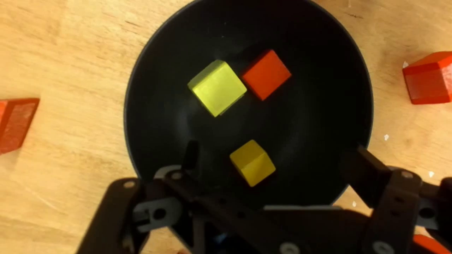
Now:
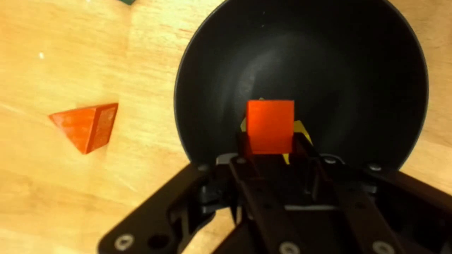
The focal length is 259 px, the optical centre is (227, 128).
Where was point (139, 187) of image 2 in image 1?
[59, 203]
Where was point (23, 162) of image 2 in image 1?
out of view
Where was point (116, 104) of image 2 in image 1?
[36, 100]
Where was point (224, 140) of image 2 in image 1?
[171, 148]
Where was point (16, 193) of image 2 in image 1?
out of view
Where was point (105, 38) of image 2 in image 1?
[29, 18]
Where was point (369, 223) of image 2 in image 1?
on the gripper
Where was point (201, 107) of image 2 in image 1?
[147, 108]
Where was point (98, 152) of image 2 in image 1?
[5, 159]
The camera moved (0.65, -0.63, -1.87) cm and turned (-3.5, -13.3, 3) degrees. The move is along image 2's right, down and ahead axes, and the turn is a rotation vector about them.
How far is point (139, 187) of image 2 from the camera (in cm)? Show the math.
Match in image 1: (59, 203)
Lens distortion: small
Corrected for the turn = (59, 203) rotated by (3.5, 13.3, -3) degrees = (139, 185)
Shift in y = 185 − 187 = -2 px, too small to triangulate
Depth ≈ 27.6 cm
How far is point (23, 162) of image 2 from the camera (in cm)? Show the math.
Match in image 1: out of view, so can't triangulate
Depth ≈ 28.0 cm
